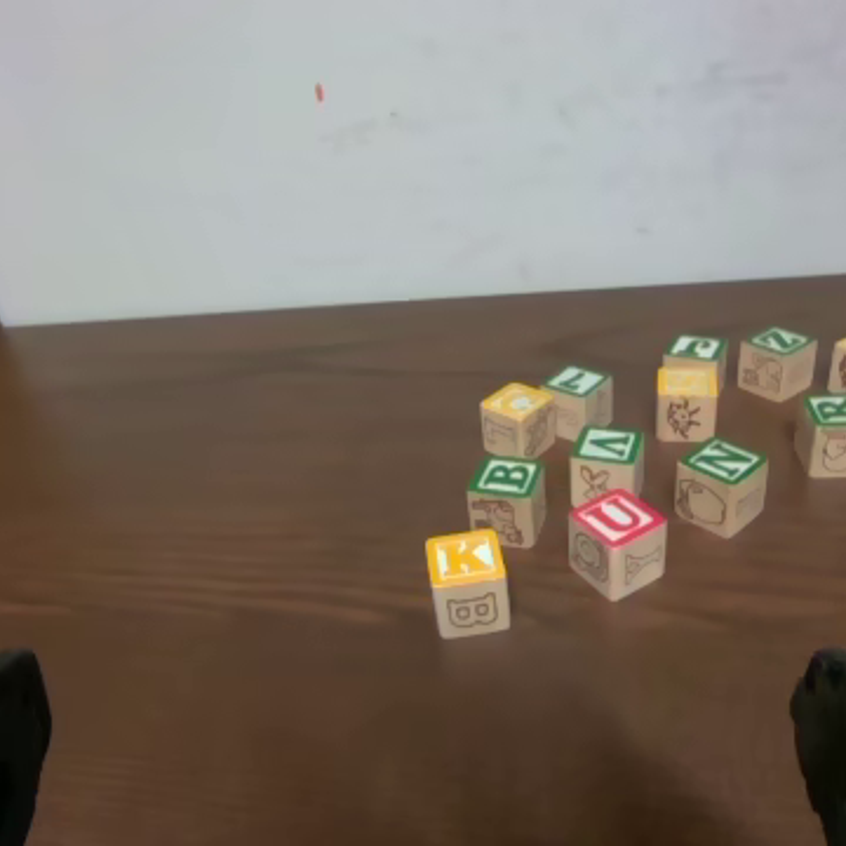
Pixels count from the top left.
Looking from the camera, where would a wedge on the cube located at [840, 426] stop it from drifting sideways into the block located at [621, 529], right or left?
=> left
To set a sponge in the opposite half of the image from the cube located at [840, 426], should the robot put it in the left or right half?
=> left
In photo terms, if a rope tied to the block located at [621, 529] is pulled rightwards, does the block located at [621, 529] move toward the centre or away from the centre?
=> away from the centre
